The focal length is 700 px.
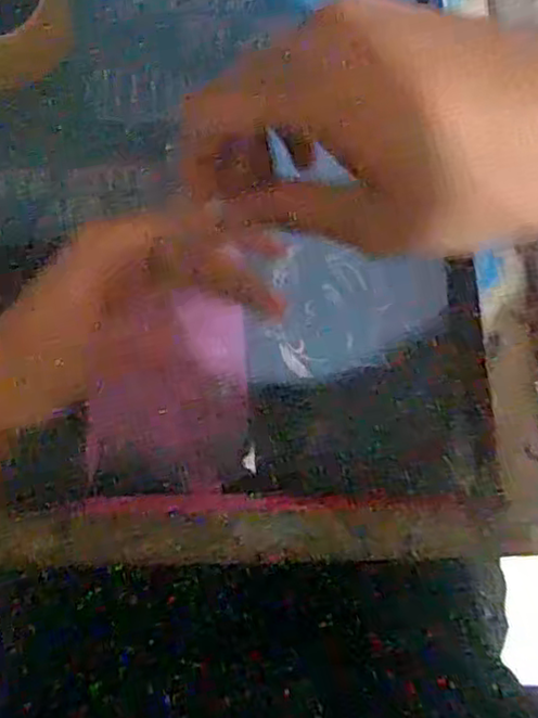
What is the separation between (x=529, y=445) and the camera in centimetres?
45.7

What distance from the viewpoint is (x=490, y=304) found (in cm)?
45.2

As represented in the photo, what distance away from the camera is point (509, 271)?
450 mm

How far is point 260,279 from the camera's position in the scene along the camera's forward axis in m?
0.470

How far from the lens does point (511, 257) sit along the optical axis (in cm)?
44.9

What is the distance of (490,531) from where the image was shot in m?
0.447

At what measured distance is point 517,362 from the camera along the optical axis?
1.503 ft

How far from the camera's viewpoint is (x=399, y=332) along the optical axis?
0.466m

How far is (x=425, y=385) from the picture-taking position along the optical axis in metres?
0.462
